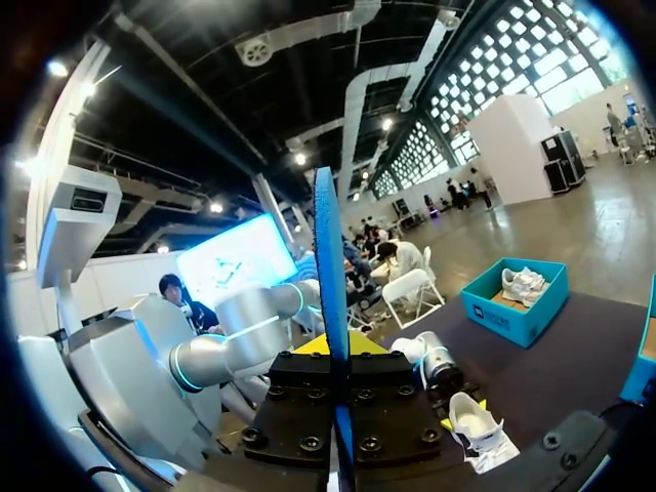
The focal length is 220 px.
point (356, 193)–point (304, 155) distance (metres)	2.28
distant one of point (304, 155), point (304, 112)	point (304, 155)
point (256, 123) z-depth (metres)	4.46
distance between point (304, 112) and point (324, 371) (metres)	6.21
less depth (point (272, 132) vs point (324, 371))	point (324, 371)
